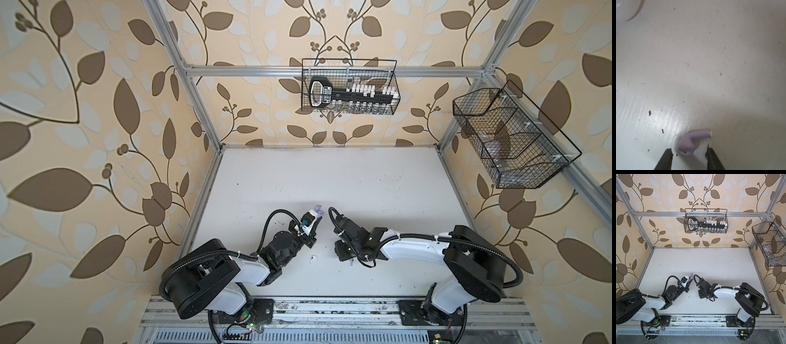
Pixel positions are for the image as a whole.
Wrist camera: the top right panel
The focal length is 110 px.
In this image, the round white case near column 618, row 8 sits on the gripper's left.
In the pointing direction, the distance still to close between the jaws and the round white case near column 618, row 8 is 52 mm.
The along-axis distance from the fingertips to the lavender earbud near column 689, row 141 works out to 8 mm.
